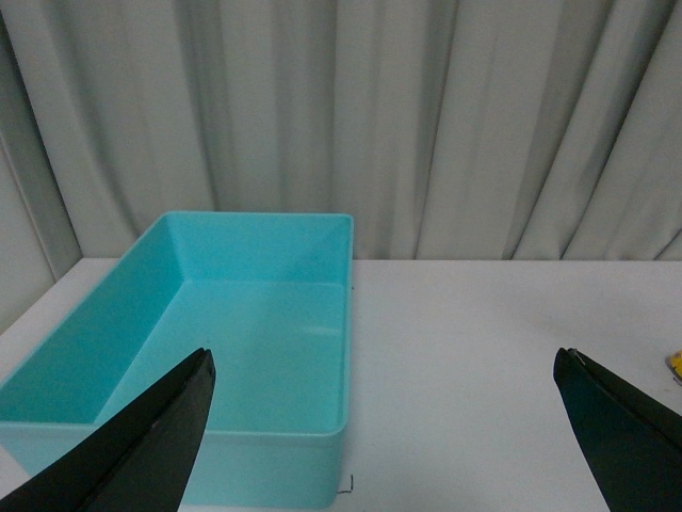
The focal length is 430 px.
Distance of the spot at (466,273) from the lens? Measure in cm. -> Around 62.1 cm
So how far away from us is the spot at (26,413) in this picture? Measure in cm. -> Around 30.4 cm
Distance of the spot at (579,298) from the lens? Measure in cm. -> Around 57.0 cm
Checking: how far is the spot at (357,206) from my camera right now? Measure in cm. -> Around 59.0 cm
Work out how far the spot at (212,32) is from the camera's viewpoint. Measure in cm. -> Around 47.2 cm
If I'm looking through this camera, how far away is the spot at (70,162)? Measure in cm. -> Around 54.8 cm
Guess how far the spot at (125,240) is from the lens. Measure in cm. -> Around 62.2 cm
